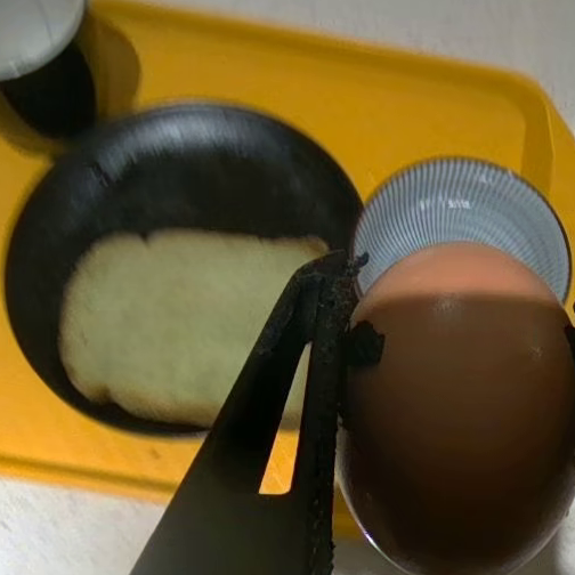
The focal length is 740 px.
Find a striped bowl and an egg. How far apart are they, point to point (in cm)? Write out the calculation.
Striped bowl: pixel (415, 211), depth ≈ 40.4 cm
Egg: pixel (459, 411), depth ≈ 10.9 cm
Offset in the image plane ≈ 7.2 cm
Depth offset = 40.4 - 10.9 = 29.5 cm
Total distance = √(offset in the image plane² + depth offset²) = √(7.2² + 29.5²) = 30.4 cm
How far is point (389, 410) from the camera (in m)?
0.11
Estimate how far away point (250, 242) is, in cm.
41.3
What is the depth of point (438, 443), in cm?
10.9
